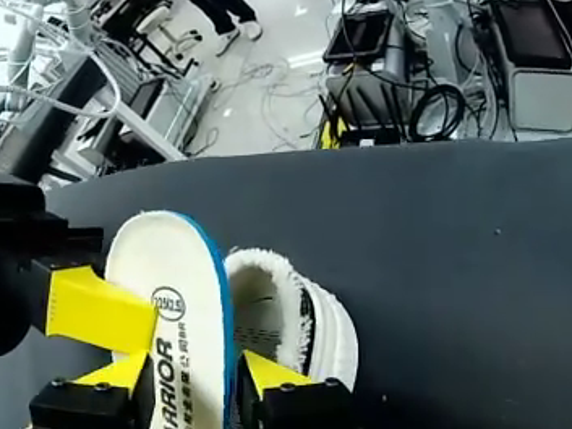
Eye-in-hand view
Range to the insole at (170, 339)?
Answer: Roughly 106 millimetres
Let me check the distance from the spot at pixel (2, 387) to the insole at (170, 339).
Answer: Roughly 383 millimetres
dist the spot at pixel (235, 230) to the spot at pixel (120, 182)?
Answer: Roughly 193 millimetres
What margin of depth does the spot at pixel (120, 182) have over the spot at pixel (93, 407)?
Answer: Roughly 271 millimetres
